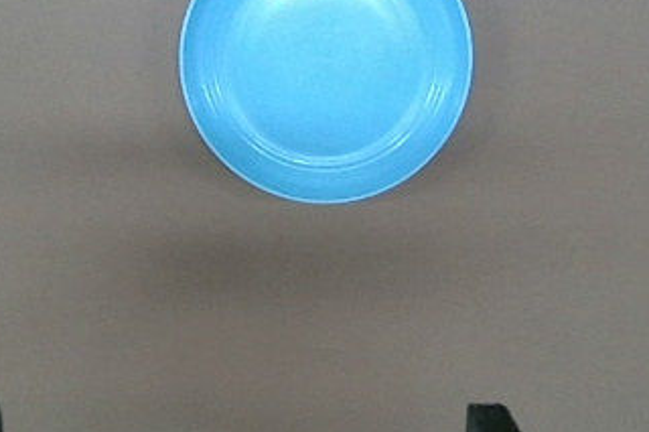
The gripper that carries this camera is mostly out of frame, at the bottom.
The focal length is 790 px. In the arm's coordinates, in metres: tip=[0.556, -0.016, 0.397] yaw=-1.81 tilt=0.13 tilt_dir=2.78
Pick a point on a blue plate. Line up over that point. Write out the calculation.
Blue plate: pixel (327, 45)
Where the gripper would land: (280, 93)
Error right in the picture ≈ 0.033 m
Error up in the picture ≈ 0.033 m
Picture right, in the arm's axes = (cos(yaw), sin(yaw)) = (cos(-1.81), sin(-1.81)) = (-0.237, -0.972)
Picture up, in the arm's axes = (-sin(yaw), cos(yaw)) = (0.972, -0.237)
Move = error right · picture right + error up · picture up = 0.033 · (-0.237, -0.972) + 0.033 · (0.972, -0.237) = (0.024, -0.040) m
Target = tip + move = (0.556, -0.016) + (0.024, -0.040) = (0.580, -0.056) m
Length of the move = √(0.024² + (-0.040)²) = 0.047 m
Lined up to begin with (within 0.02 m)? 0.047 ≥ 0.02, so no
